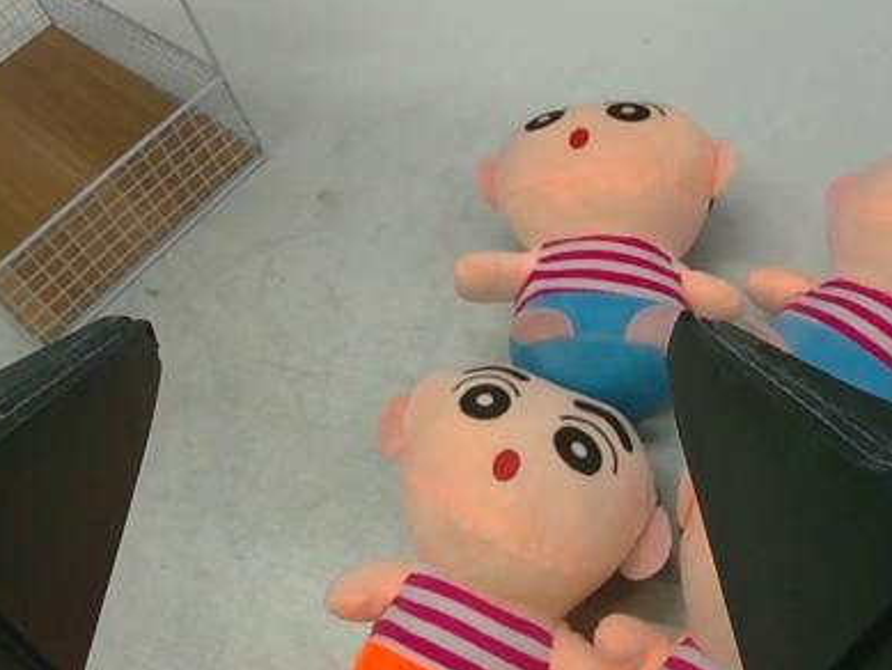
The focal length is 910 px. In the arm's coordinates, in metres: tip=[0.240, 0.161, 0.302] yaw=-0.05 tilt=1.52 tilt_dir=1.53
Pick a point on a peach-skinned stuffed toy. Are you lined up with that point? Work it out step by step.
Peach-skinned stuffed toy: pixel (604, 189)
Going straight down, the gripper lands at: (576, 651)
Gap right in the picture ≈ 0.038 m
Gap up in the picture ≈ 0.200 m
Picture right, in the arm's axes = (cos(yaw), sin(yaw)) = (cos(-0.05), sin(-0.05)) = (0.999, -0.050)
Picture up, in the arm's axes = (-sin(yaw), cos(yaw)) = (0.050, 0.999)
Move = gap right * picture right + gap up * picture up = 0.038 * (0.999, -0.050) + 0.200 * (0.050, 0.999) = (0.048, 0.198) m
Goal = tip + move = (0.240, 0.161) + (0.048, 0.198) = (0.288, 0.359) m
Distance to move = sqrt(0.048^2 + 0.198^2) = 0.204 m
Lined up (within 0.02 m)? 0.204 >= 0.02, so no
